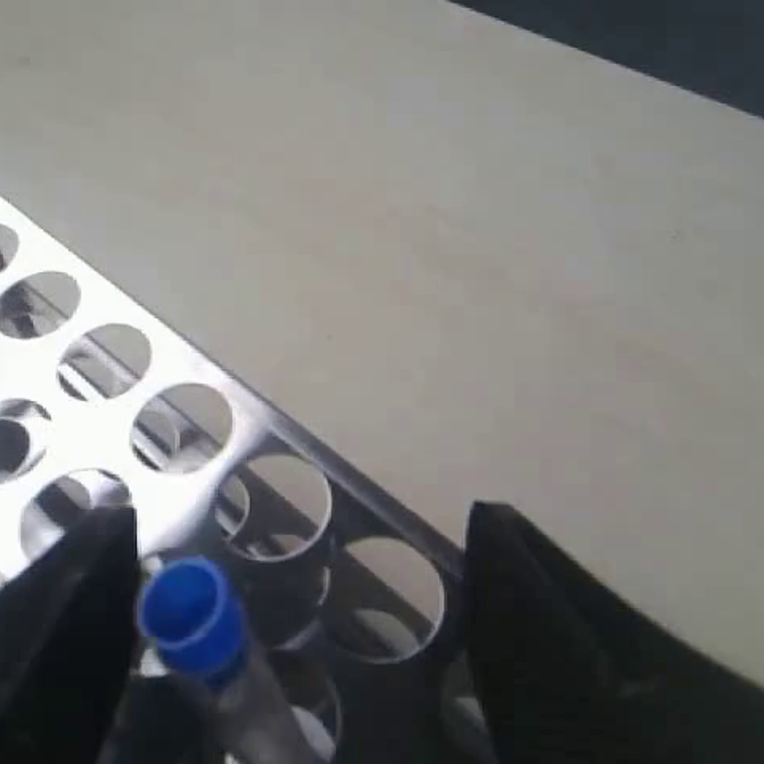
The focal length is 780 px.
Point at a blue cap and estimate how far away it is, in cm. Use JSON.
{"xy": [188, 613], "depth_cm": 10.1}
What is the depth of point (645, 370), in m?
0.273
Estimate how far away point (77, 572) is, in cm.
9.2
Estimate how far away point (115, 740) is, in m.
0.124
